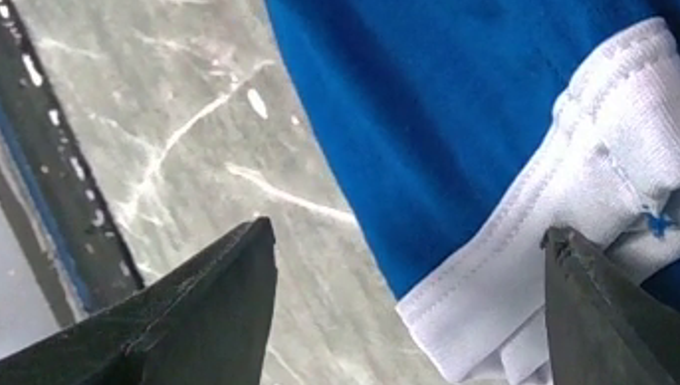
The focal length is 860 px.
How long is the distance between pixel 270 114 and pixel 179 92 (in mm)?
45

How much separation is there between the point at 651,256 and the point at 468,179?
36 millimetres

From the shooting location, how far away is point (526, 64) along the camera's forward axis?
0.433 feet

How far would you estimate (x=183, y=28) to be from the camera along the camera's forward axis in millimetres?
238

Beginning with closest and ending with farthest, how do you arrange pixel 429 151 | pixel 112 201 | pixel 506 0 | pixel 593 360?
1. pixel 593 360
2. pixel 506 0
3. pixel 429 151
4. pixel 112 201

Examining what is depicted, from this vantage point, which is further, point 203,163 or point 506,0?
point 203,163

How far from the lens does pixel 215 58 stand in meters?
0.23

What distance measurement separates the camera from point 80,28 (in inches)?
11.51

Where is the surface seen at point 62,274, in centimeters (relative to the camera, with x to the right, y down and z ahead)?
(-12.2, 3.6, 40.1)

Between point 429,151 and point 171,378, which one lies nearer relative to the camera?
point 171,378

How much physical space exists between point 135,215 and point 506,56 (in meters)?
0.21

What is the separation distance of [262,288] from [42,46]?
21.7cm

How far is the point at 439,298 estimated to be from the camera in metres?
0.15

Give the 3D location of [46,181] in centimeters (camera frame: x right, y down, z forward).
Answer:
(-12.2, -0.5, 37.9)

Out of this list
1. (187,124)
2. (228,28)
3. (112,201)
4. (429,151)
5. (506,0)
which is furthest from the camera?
(112,201)

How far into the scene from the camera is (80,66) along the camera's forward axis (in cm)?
30.5

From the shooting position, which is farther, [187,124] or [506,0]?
[187,124]

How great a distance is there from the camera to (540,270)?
0.14 meters

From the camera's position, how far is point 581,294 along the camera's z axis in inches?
4.19

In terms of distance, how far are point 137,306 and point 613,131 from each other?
0.218 ft

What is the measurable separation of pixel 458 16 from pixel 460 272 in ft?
0.14

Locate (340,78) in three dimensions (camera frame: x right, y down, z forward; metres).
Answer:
(0.000, -0.020, 0.154)

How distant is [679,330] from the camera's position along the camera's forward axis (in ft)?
0.30
